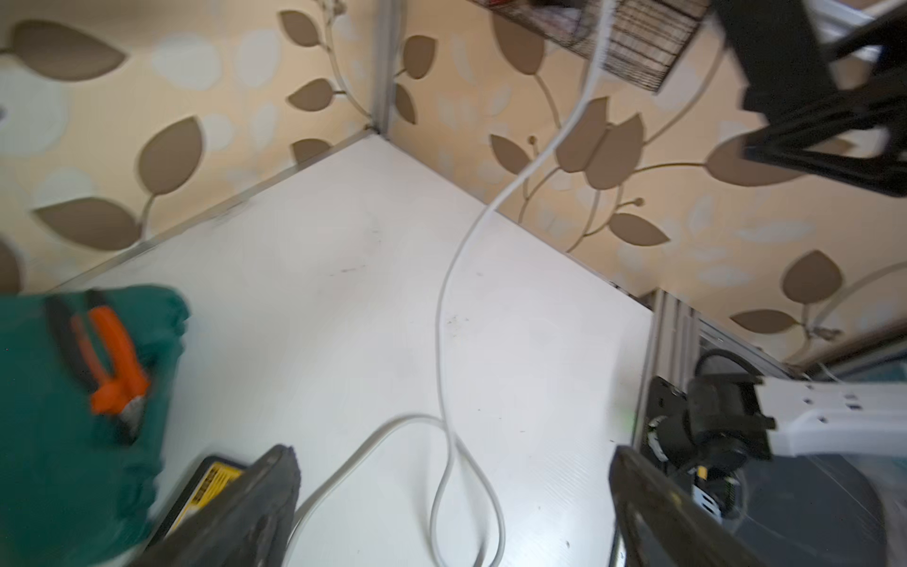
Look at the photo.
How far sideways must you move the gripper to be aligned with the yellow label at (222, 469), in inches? 8.7 inches left, roughly.
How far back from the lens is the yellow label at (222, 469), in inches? 12.0 inches or so.
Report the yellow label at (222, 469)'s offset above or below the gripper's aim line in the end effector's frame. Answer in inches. The gripper should go 7.9 inches down.
